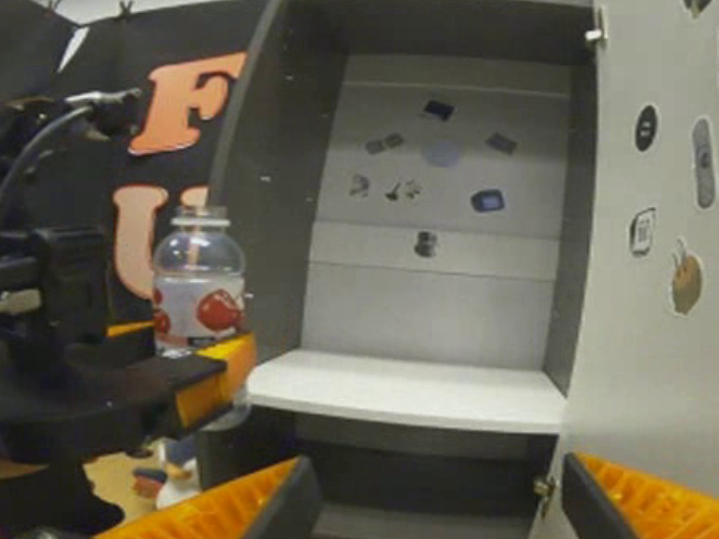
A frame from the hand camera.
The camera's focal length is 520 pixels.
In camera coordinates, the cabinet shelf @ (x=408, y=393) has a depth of 54.2 centimeters.
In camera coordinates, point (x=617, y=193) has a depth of 34.9 centimeters.
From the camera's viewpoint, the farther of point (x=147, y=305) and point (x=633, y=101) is point (x=147, y=305).
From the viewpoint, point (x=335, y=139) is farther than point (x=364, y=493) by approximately 13.2 centimeters.
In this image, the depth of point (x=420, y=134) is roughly 74.4 centimeters.
